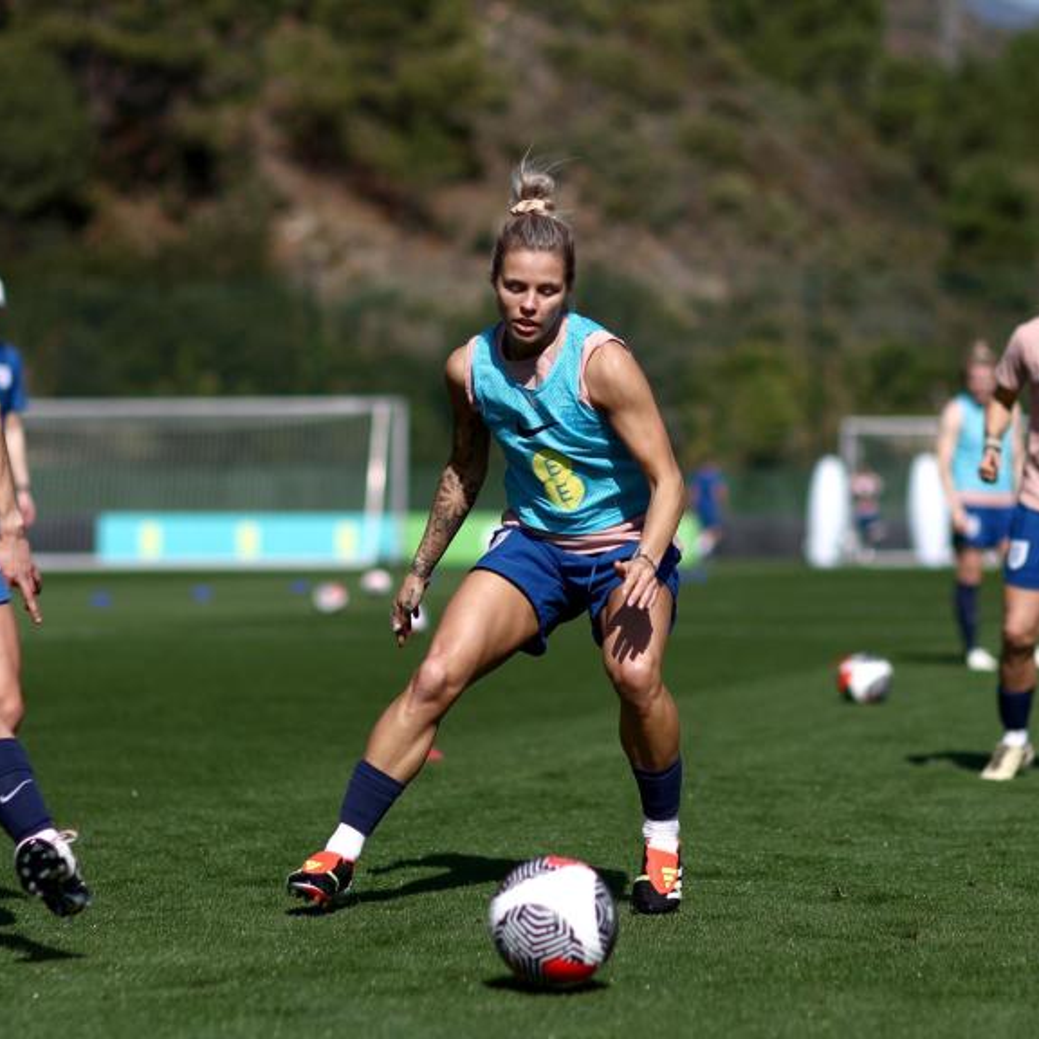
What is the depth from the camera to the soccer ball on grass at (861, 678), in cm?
1387.5
